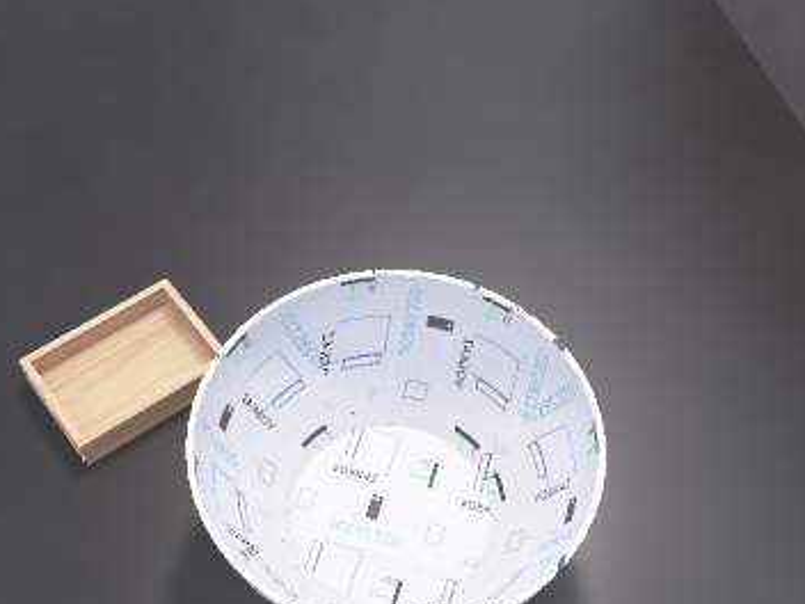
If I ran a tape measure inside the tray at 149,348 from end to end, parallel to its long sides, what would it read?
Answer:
8 centimeters
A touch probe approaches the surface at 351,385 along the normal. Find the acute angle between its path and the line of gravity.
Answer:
55 degrees
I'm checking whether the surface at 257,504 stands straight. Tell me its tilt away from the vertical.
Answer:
34 degrees
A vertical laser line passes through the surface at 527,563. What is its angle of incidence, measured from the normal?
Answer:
61 degrees
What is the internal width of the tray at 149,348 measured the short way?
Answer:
5 centimeters
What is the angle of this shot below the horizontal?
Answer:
54 degrees
